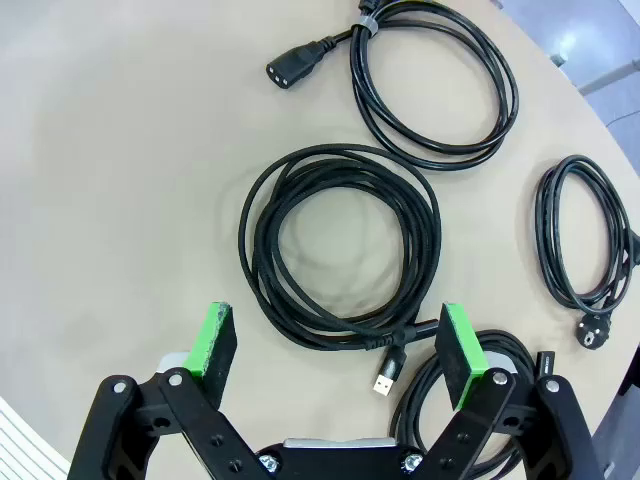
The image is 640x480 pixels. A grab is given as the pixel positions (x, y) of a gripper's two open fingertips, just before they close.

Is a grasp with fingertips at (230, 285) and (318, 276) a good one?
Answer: Yes

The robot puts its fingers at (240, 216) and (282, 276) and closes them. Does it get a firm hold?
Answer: No

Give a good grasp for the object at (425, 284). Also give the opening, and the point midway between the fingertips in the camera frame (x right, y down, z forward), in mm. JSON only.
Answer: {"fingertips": [[224, 246], [297, 246]], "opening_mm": 50, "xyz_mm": [-41, -1, 242]}

